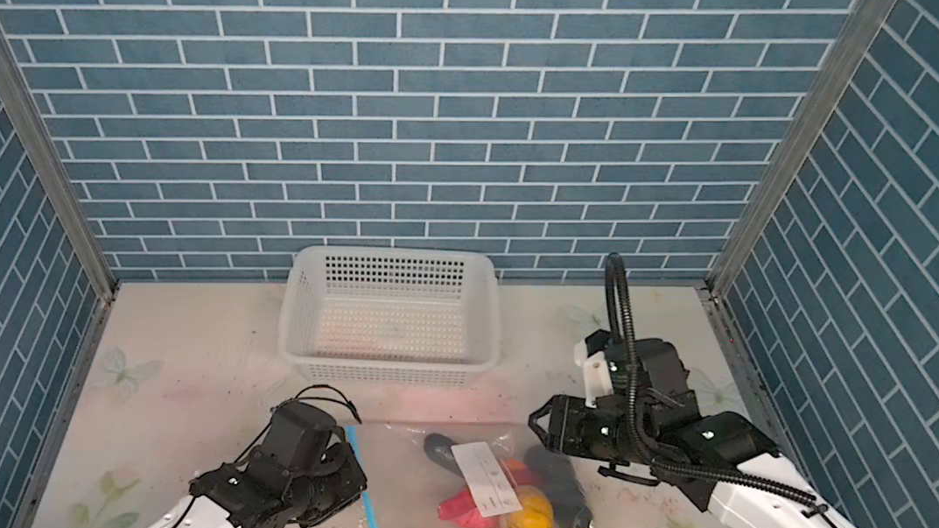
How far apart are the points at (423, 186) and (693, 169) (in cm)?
45.2
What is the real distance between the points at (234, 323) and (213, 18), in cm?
50.9
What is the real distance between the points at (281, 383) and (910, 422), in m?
0.882
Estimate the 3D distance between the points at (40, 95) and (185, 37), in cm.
25.4
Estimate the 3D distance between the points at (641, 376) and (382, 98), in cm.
59.5
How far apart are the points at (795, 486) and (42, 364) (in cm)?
104.8
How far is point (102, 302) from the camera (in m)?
1.263
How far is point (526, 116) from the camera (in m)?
1.000
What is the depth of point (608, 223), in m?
1.177
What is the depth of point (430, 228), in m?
1.176
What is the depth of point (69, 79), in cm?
95.2
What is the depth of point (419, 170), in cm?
107.4
